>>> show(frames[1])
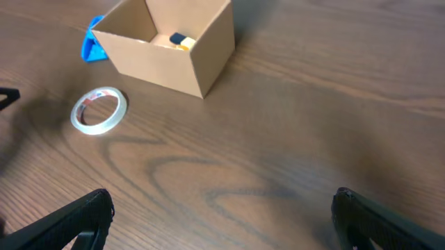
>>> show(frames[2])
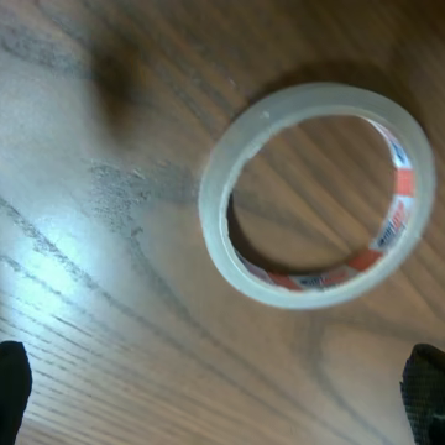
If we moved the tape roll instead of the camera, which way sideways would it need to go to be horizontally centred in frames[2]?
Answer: Left
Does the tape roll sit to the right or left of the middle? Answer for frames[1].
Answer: Left
